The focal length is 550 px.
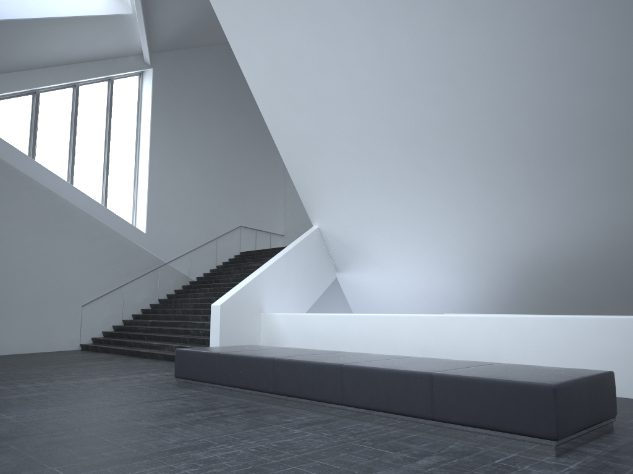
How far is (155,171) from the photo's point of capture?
62.4 ft

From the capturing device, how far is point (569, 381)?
462cm

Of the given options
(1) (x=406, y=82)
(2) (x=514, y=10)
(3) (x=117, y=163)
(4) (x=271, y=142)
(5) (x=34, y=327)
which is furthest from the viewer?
(4) (x=271, y=142)

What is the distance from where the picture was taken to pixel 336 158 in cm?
1343

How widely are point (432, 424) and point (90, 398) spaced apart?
4562 mm

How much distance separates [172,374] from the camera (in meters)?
9.90

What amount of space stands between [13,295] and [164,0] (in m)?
9.62

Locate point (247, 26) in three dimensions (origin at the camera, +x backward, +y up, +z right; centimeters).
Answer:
(-1176, 451, -148)

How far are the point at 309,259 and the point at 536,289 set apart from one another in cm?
635

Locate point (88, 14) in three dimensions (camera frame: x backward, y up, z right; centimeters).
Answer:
(-1479, 601, -615)

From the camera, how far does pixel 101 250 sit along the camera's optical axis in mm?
16842

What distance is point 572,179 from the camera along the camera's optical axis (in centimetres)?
945

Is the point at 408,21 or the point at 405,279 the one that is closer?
the point at 408,21

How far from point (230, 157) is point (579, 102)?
16362mm

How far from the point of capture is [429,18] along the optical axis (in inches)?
346

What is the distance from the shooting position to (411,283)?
52.1 feet

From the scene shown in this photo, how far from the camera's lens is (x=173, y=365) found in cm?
1157

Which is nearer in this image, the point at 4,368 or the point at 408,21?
the point at 408,21

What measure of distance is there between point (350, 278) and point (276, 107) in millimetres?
7010

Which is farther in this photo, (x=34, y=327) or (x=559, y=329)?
(x=34, y=327)

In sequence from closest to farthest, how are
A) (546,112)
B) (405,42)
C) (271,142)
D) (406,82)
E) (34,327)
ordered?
(546,112), (405,42), (406,82), (34,327), (271,142)

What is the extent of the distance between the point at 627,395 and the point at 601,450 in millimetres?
3293

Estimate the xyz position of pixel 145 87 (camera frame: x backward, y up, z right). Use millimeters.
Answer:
(-19288, 5252, -6014)
